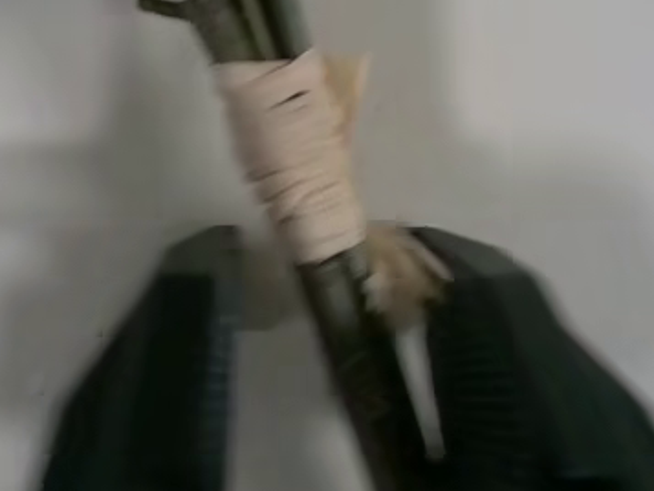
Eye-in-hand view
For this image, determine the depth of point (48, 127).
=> 4.3 inches
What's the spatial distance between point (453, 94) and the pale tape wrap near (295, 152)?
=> 1.7 inches
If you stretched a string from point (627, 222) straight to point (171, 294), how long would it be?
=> 3.1 inches
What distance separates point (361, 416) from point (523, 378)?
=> 1.0 inches
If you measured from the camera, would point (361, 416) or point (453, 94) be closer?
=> Point (361, 416)
